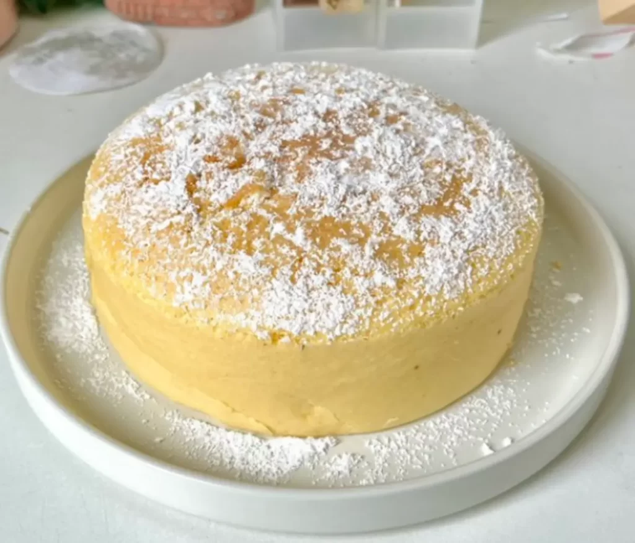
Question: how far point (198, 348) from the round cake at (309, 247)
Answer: 0.052 m

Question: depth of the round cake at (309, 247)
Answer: 0.387 m

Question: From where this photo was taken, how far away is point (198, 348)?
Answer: 0.392 m

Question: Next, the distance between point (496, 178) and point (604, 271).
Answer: 0.070 m

